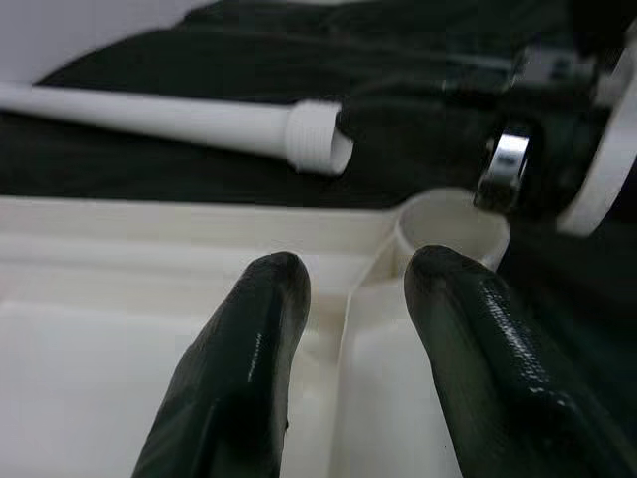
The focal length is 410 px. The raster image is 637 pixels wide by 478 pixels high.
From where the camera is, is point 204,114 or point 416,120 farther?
point 204,114

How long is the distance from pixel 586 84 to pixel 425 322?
3.99 inches

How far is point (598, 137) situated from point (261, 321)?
123 mm

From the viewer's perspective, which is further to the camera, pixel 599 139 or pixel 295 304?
pixel 599 139

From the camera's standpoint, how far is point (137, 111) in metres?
0.325

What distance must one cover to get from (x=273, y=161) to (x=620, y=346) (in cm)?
22.4

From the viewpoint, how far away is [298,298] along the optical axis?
0.088 meters

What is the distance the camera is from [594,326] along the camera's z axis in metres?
0.173

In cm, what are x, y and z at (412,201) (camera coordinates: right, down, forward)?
(4.4, -1.8, 19.4)

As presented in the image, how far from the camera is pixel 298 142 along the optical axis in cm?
26.3

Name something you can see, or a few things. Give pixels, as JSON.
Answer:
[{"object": "empty corner socket", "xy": [452, 224]}]

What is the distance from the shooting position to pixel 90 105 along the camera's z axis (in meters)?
0.351

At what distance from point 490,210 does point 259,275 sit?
0.333 feet

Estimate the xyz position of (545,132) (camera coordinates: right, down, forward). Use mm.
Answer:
(73, -34, 131)

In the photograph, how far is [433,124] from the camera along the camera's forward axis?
0.478ft

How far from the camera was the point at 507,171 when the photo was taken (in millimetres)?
134

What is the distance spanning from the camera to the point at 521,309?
0.067 m

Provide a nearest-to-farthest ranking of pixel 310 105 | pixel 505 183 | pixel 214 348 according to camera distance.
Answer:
pixel 214 348, pixel 505 183, pixel 310 105
